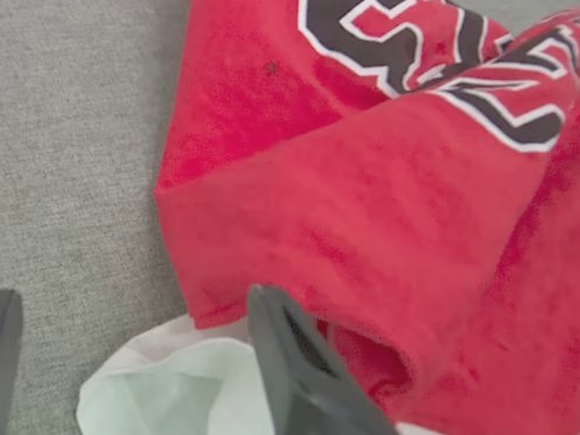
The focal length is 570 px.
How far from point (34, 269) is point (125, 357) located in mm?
43

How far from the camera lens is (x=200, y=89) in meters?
0.201

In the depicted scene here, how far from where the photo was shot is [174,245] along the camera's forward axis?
0.536 ft

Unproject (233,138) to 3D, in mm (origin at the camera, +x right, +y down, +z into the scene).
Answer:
(-19, -27, 196)

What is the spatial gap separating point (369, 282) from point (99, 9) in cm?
18.1

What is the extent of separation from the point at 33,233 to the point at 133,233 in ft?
0.108

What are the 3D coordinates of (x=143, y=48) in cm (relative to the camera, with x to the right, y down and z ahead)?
(-6.1, -7.2, 23.4)

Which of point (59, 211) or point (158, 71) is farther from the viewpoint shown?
point (158, 71)

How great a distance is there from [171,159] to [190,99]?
2.4 centimetres

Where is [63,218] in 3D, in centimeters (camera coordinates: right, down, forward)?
(-7.3, 0.0, 17.7)

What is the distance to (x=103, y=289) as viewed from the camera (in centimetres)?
16.9

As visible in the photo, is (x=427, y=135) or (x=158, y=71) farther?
(x=158, y=71)

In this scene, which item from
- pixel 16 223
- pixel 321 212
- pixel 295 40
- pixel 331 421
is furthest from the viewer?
pixel 295 40

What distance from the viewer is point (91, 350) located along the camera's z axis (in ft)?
0.520

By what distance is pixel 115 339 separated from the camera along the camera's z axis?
0.535ft

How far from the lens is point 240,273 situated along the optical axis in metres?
0.140

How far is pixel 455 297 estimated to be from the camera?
5.65 inches

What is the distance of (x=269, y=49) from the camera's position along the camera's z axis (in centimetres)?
20.5

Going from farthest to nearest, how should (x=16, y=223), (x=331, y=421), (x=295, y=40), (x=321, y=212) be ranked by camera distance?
(x=295, y=40)
(x=16, y=223)
(x=321, y=212)
(x=331, y=421)

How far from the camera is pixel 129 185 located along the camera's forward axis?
0.193m

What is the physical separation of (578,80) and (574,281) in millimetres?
65

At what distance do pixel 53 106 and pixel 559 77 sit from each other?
0.168 m

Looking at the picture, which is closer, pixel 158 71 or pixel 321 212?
pixel 321 212
